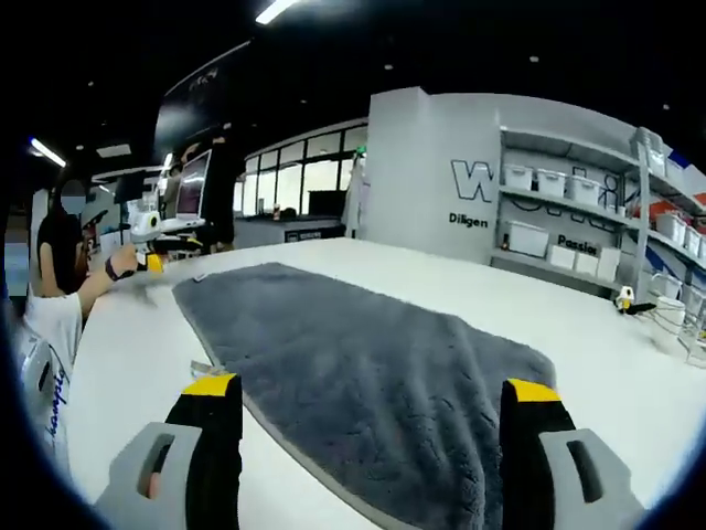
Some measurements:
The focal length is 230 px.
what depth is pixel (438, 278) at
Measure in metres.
0.645 metres
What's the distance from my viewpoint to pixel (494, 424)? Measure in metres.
0.164 metres
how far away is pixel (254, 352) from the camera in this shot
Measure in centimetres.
24.9 centimetres
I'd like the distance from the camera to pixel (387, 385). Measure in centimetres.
21.9 centimetres
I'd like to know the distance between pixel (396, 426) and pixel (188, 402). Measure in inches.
6.5 inches
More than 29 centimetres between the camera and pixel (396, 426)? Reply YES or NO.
NO
